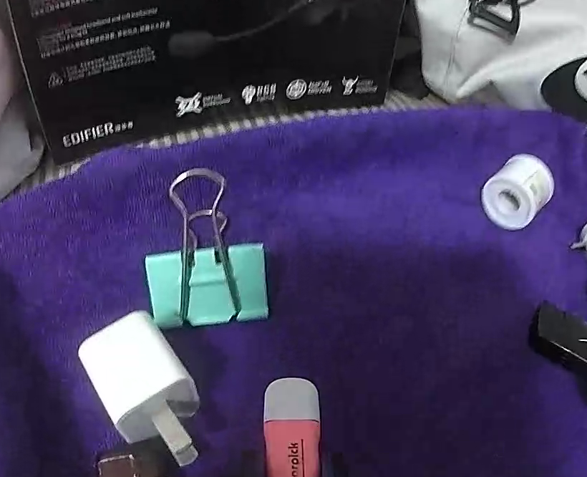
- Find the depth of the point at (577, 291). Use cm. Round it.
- Roughly 18cm from the viewpoint.
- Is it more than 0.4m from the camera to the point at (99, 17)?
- No
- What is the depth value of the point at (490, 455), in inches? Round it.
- 5in, roughly.
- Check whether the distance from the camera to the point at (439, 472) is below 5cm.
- No
